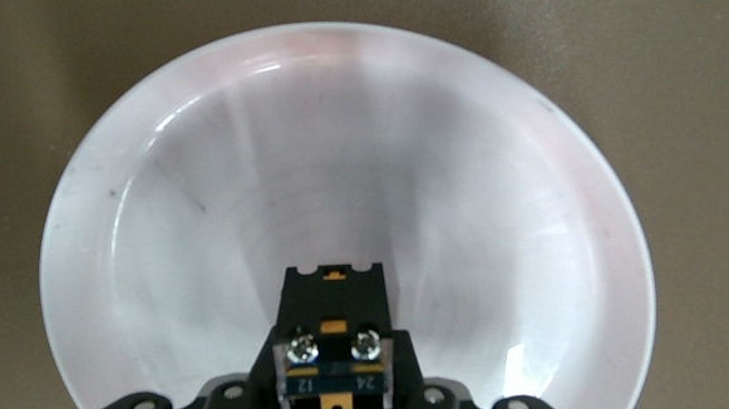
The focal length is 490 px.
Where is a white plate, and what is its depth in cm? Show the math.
Location: (305, 147)
Endpoints: (51, 208), (646, 245)
Apparent size = √((646 − 51)² + (245 − 208)²) = 596 px
Real size ≈ 17.2 cm
Depth = focal length × real size ÷ apparent size = 490 × 17.2 ÷ 596 = 14.1 cm
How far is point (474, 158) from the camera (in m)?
0.139
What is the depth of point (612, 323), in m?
0.145
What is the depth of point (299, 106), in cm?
13.7
